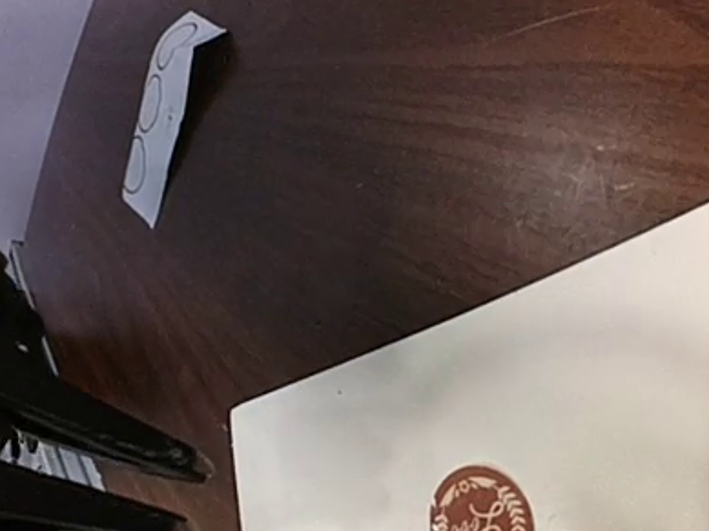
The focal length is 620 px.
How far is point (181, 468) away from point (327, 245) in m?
0.101

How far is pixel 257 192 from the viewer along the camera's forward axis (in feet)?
0.772

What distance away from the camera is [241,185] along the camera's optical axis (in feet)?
0.810

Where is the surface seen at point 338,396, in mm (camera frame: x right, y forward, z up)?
(-5, 181, -39)

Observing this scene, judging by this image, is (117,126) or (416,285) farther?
(117,126)

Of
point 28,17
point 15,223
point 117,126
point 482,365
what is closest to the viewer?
point 482,365

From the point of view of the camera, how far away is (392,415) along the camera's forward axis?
0.164m

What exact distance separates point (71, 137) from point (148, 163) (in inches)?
9.27

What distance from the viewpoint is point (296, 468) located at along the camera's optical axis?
19.1 cm

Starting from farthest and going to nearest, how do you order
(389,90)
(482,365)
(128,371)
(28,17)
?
(28,17)
(128,371)
(389,90)
(482,365)

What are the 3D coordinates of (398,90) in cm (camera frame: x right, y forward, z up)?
(1.3, 18.3, 5.3)

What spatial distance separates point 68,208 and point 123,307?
0.601ft

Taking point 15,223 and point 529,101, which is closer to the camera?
point 529,101

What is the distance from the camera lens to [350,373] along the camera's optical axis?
0.586 feet

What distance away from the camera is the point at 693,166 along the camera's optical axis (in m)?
0.112

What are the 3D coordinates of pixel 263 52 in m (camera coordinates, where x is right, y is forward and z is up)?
(-0.039, 0.252, 0.091)

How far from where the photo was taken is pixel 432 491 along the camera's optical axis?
0.149 m

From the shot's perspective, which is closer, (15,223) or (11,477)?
(11,477)

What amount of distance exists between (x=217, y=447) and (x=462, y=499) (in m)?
0.120

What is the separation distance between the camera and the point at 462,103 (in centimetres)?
16.3

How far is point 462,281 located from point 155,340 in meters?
0.186

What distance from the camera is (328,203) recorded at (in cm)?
20.1
